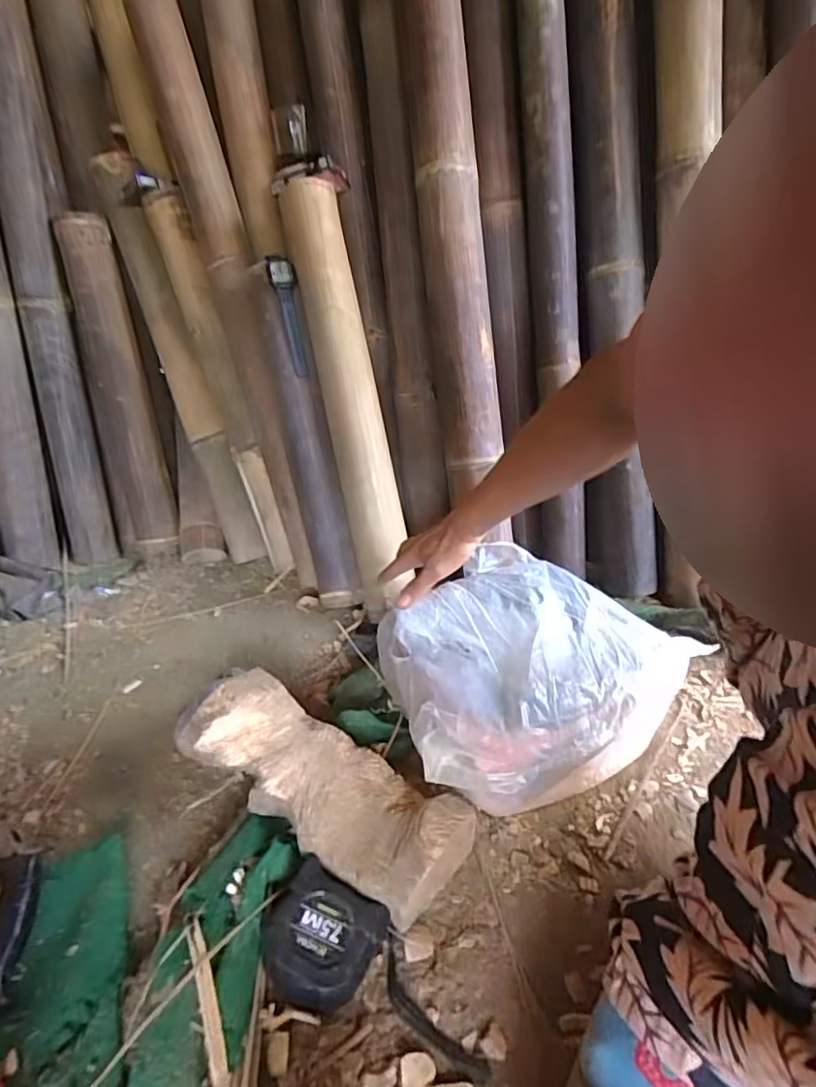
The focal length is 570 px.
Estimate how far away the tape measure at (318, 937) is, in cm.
44.6
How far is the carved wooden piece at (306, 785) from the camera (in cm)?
55.0
